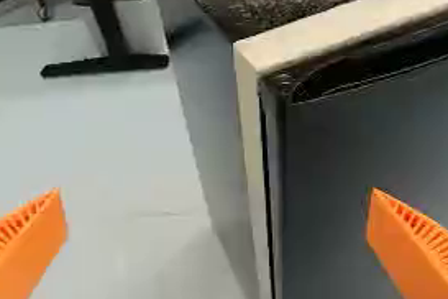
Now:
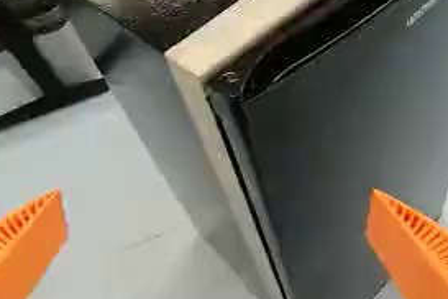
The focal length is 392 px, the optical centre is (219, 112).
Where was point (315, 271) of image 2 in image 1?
[311, 290]
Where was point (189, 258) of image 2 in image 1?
[195, 245]
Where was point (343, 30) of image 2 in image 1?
[402, 67]
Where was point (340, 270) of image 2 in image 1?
[335, 298]
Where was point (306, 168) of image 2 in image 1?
[330, 185]
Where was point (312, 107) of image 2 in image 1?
[352, 130]
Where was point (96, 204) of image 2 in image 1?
[126, 168]
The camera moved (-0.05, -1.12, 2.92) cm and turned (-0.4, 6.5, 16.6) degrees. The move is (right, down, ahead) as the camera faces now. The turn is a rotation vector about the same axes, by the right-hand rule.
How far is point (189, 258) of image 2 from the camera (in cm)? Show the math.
In image 1: (195, 245)
Lens distortion: small
With the camera's turn undone = (195, 245) rotated by (0.4, -6.5, -16.6) degrees = (190, 251)
Disparity in y = 251 − 258 = -7 px, too small to triangulate
Estimated depth ≈ 99.8 cm
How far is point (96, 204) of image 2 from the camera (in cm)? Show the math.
In image 1: (126, 168)
Lens distortion: small
With the camera's turn undone = (126, 168) rotated by (0.4, -6.5, -16.6) degrees = (99, 198)
Disparity in y = 198 − 204 = -6 px, too small to triangulate
Estimated depth ≈ 118.4 cm
